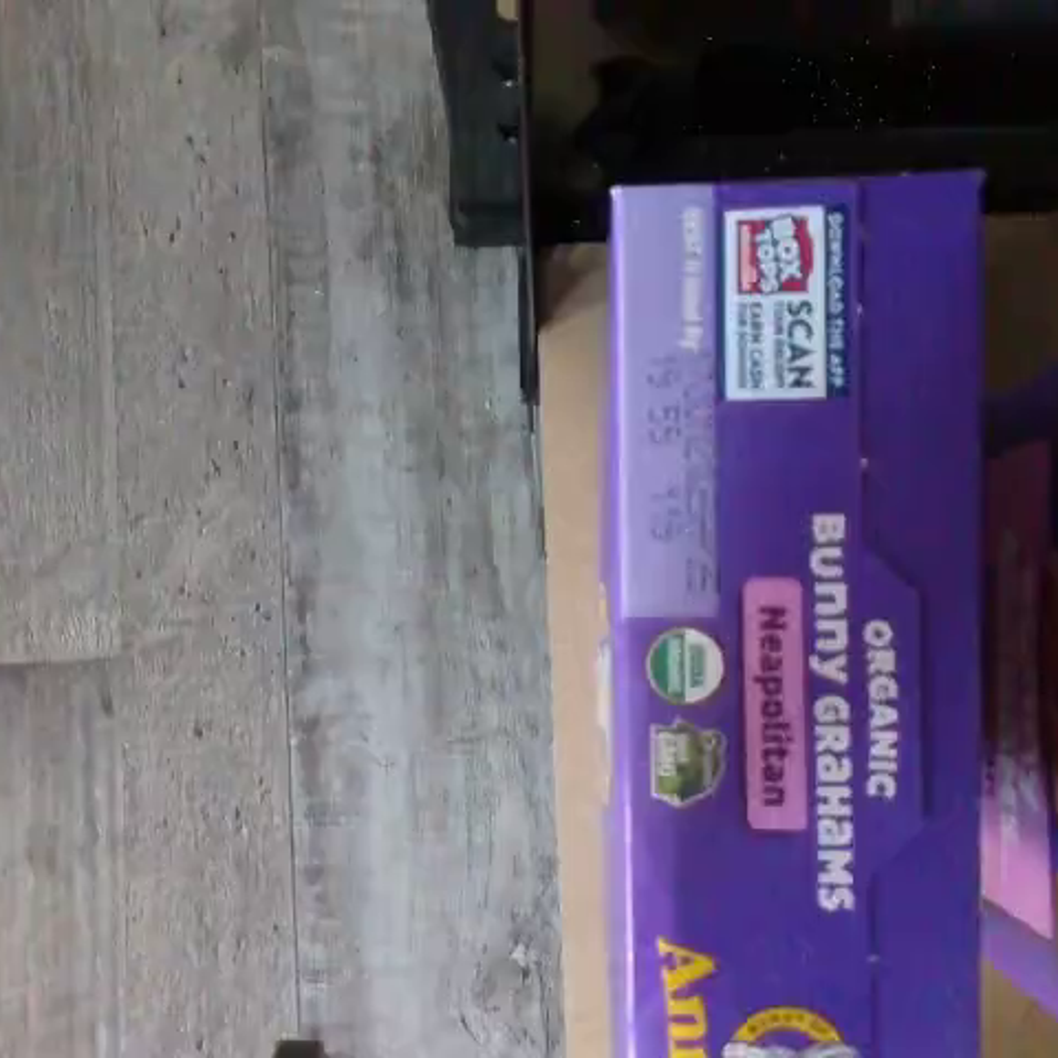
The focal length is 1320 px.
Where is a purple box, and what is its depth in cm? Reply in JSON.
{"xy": [792, 483], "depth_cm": 16.9}
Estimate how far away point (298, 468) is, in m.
0.454
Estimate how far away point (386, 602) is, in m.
0.448
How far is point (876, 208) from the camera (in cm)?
17.0
